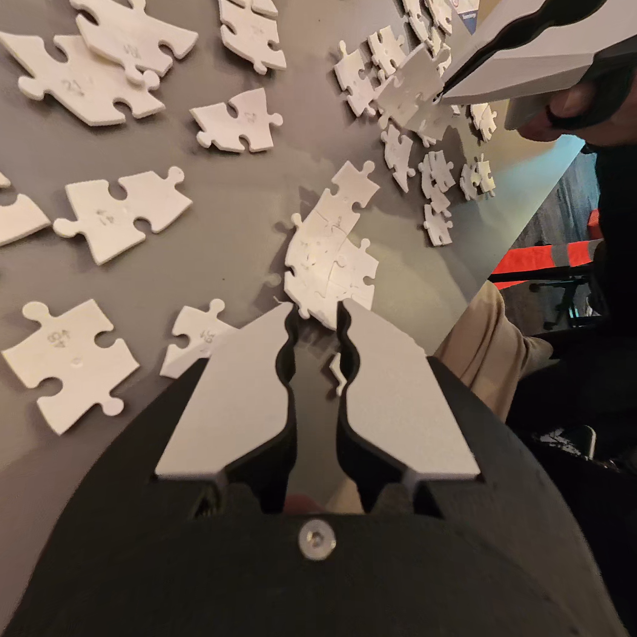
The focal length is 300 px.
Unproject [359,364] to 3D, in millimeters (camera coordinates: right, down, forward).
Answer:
(12, 14, 90)

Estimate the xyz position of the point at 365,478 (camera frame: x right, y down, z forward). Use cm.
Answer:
(1.1, 3.7, 7.0)

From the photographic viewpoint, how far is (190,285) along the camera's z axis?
0.119 metres

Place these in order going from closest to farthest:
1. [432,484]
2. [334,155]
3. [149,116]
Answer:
[432,484], [149,116], [334,155]

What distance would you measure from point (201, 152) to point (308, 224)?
0.055 metres

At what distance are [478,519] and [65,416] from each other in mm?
112

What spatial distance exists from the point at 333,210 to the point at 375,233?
0.040 meters

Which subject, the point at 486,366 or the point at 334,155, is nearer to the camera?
the point at 334,155

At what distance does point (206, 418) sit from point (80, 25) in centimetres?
12.9

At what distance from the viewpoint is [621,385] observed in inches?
10.17

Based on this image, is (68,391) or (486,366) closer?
(68,391)

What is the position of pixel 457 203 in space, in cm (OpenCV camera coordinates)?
(11.6, -9.5, 25.6)

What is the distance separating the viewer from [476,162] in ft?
0.927

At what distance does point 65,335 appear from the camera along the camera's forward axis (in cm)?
9.3

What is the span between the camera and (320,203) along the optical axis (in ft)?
0.514

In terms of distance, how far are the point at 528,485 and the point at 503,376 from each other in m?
0.323

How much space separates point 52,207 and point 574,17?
0.852ft

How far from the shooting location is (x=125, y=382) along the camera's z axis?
104 millimetres

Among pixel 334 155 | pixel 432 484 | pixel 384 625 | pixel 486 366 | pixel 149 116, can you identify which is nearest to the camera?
pixel 384 625

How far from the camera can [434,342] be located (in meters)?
0.221

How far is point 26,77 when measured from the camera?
0.095 metres

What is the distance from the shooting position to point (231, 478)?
62 mm

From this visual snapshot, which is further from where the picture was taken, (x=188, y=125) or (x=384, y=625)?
(x=188, y=125)
